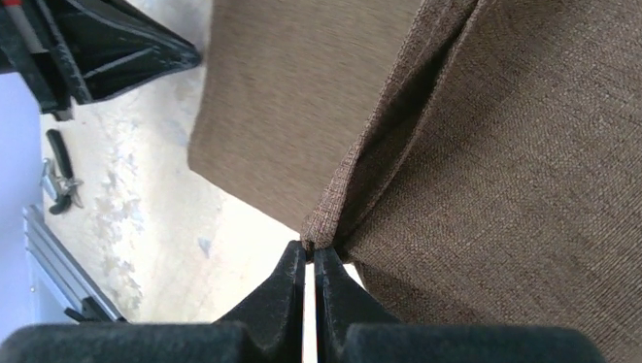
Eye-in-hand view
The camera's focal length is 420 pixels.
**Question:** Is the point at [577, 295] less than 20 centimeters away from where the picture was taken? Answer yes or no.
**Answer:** yes

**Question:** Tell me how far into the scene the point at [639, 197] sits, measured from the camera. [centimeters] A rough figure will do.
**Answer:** The depth is 12 centimeters.

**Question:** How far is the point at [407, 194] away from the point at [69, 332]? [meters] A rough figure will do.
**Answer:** Around 0.13 meters.

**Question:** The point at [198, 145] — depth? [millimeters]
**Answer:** I'd say 327 millimeters.

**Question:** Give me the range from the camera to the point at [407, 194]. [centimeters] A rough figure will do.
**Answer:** About 15 centimeters.

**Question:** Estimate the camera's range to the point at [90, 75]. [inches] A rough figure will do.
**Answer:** It's 10 inches away.

